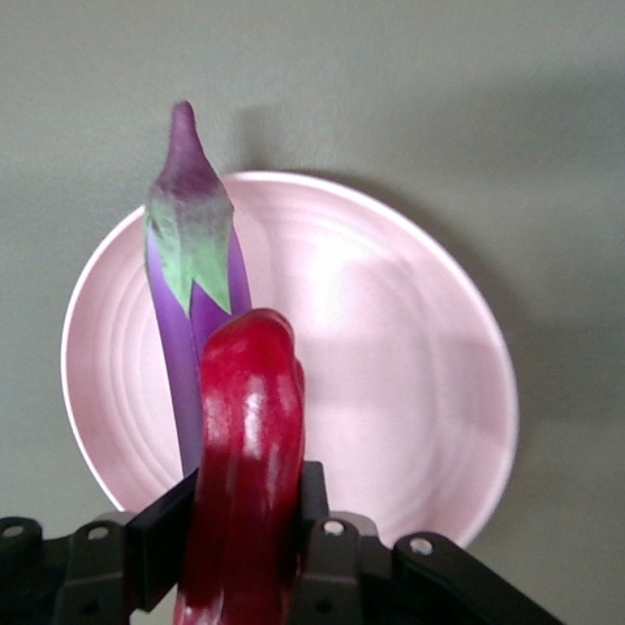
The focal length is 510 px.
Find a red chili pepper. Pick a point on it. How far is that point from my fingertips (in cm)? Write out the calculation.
Where the fingertips would meet: at (253, 508), depth ≈ 16.4 cm
Red chili pepper: at (238, 567), depth ≈ 11.9 cm
Ahead = object depth - fingertip depth = 11.9 - 16.4 = -4.5 cm
Right of the fingertips ≈ -0.1 cm
Down from the fingertips ≈ -0.3 cm
Distance = sqrt(ahead^2 + right^2 + down^2) = sqrt((-4.5)^2 + (-0.1)^2 + (-0.3)^2) = 4.5 cm
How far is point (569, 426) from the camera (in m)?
0.211
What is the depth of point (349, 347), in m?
0.220
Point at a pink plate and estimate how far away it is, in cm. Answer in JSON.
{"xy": [413, 416], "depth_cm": 22.0}
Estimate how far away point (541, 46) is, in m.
0.177
